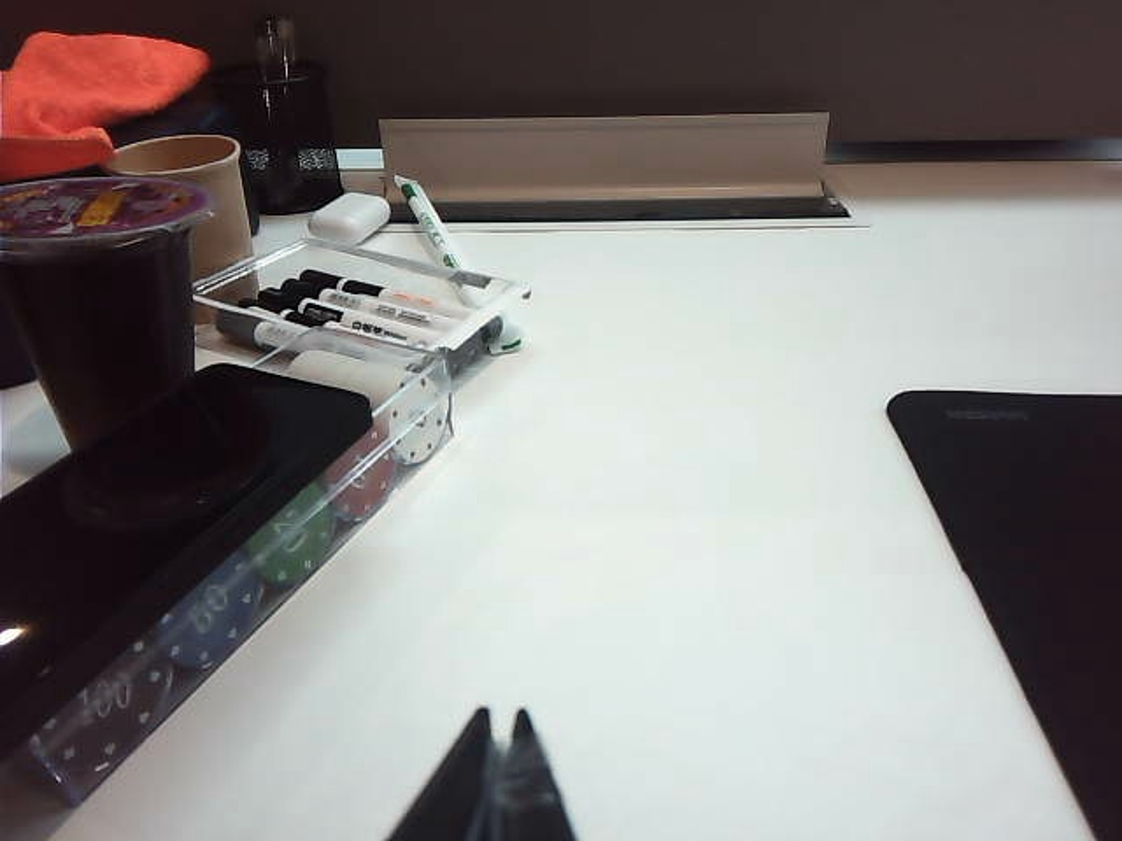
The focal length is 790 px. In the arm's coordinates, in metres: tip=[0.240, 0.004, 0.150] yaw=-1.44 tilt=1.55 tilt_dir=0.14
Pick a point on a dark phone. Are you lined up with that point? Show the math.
Dark phone: at (141, 524)
Spot straight below the gripper: below the image
Gap right in the image ≈ -0.127 m
Gap up in the image ≈ 0.129 m
Image right, in the arm's axes = (cos(yaw), sin(yaw)) = (cos(-1.44), sin(-1.44)) = (0.130, -0.991)
Image up, in the arm's axes = (-sin(yaw), cos(yaw)) = (0.991, 0.130)
Move = gap right · image right + gap up · image up = -0.127 · (0.130, -0.991) + 0.129 · (0.991, 0.130) = (0.111, 0.143) m
New position = tip + move = (0.240, 0.004) + (0.111, 0.143) = (0.351, 0.147) m
Distance to move = √(0.111² + 0.143²) = 0.181 m
Lined up (within 0.02 m)? 0.181 ≥ 0.02, so no
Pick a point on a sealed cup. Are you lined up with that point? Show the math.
Sealed cup: at (99, 298)
Spot straight below the gripper: below the image
Gap right in the image ≈ -0.163 m
Gap up in the image ≈ 0.201 m
Image right, in the arm's axes = (cos(yaw), sin(yaw)) = (cos(-1.44), sin(-1.44)) = (0.130, -0.991)
Image up, in the arm's axes = (-sin(yaw), cos(yaw)) = (0.991, 0.130)
Move = gap right · image right + gap up · image up = -0.163 · (0.130, -0.991) + 0.201 · (0.991, 0.130) = (0.178, 0.188) m
New position = tip + move = (0.240, 0.004) + (0.178, 0.188) = (0.418, 0.192) m
Distance to move = √(0.178² + 0.188²) = 0.259 m
Lined up (within 0.02 m)? 0.259 ≥ 0.02, so no
